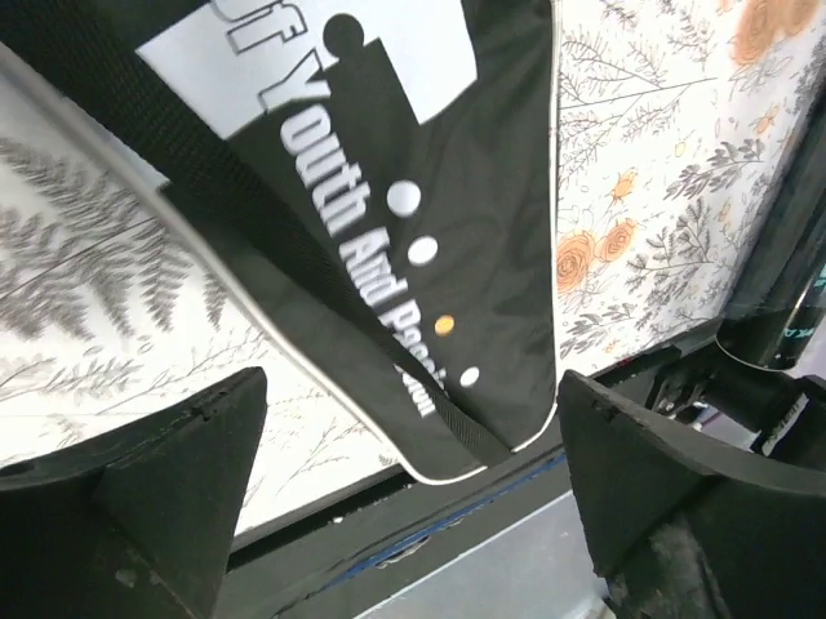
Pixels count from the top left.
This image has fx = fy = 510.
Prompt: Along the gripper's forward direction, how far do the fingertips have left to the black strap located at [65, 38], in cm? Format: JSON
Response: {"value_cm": 3.8}

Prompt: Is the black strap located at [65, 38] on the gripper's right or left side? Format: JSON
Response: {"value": "left"}

